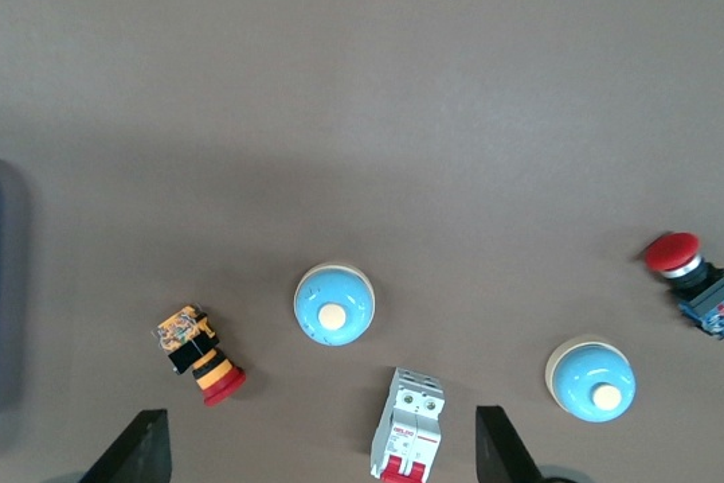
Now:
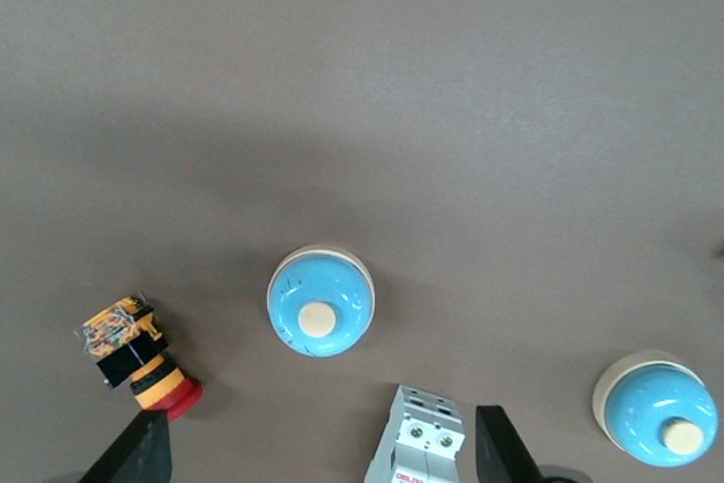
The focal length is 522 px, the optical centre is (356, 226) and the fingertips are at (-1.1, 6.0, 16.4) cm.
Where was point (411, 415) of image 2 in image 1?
[404, 386]
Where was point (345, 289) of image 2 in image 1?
[352, 295]
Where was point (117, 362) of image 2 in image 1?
[183, 354]
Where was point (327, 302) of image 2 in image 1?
[339, 304]
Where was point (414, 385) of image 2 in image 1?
[407, 367]
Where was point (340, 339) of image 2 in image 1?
[349, 332]
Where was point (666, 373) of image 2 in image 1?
[597, 350]
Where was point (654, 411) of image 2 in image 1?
[587, 378]
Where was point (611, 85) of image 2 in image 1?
[544, 136]
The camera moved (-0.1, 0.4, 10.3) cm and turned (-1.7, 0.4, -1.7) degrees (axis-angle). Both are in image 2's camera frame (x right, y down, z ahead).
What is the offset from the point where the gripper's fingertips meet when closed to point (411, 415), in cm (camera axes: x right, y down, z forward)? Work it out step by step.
In image 1: (404, 386)
Lens distortion: small
Without the rotation = (404, 386) rotated by (1.7, -0.4, 1.7) degrees = (395, 370)
Shift in y = 370 − 415 = -45 px
Pixels from centre = 370 − 226 = 144 px
Depth = (focal length × move down − pixels from centre × move ahead) / shift = (522 × 0.4 − 144 × 10.3) / (-45) = (208.8 − 1483.2) / (-45) = -1274.4 / (-45) = 28.3 cm
Right of the camera = (x − centre x) × depth / focal length = (411 − 356) × 28.3 / 522 = 3.0 cm
Down from the camera = (y − centre y) × depth / focal length = (415 − 226) × 28.3 / 522 = 10.2 cm
Offset = (right, down, depth) − fingertips = (3.0, 10.2, 28.3) − (-1.1, 6.0, 16.4) = (4.1, 4.2, 11.9) cm
Between the fingers? no
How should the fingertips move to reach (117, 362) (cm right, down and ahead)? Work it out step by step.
In image 1: (183, 354)
Lens distortion: small
Without the rotation = (183, 354) rotated by (1.7, -0.4, 1.7) degrees = (177, 333)
Shift in x = 177 − 117 = 60 px
Pixels from centre = 177 − 356 = -179 px
Depth = (focal length × move right − pixels from centre × move ahead) / shift = (522 × (-0.1) − (-179) × 10.3) / 60 = (-52.2 − (-1843.7)) / 60 = 1791.5 / 60 = 29.9 cm
Right of the camera ≈ -13.8 cm
Down from the camera ≈ 7.8 cm
Offset = (right, down, depth) − fingertips = (-13.8, 7.8, 29.9) − (-1.1, 6.0, 16.4) = (-12.7, 1.8, 13.5) cm
Between the fingers? no
